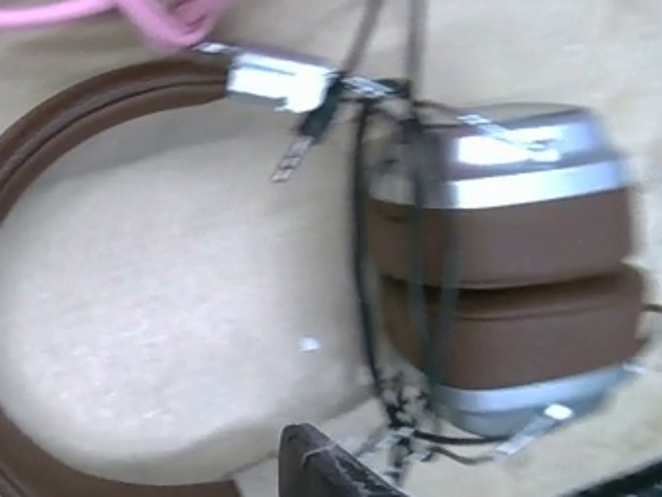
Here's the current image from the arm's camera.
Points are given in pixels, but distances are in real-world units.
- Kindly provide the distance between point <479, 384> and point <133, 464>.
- About 4.6 in
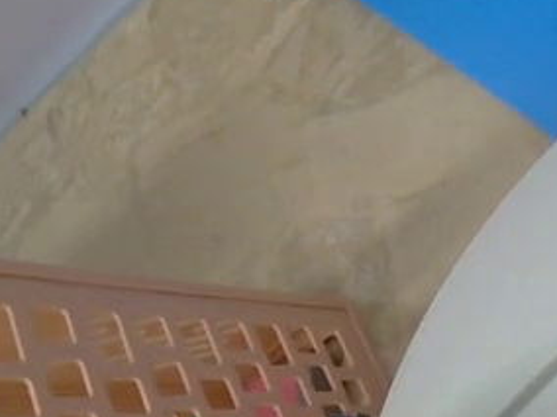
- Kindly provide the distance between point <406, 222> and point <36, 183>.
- About 13.7 in
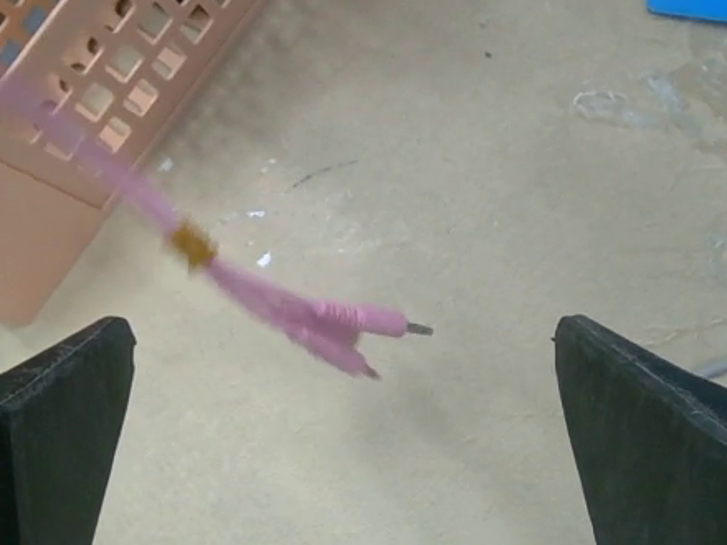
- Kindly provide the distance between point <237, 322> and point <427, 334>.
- About 3.3 in
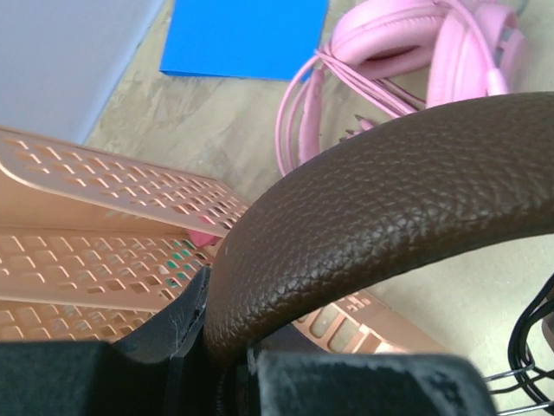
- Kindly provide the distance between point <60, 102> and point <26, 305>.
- About 14.4 in
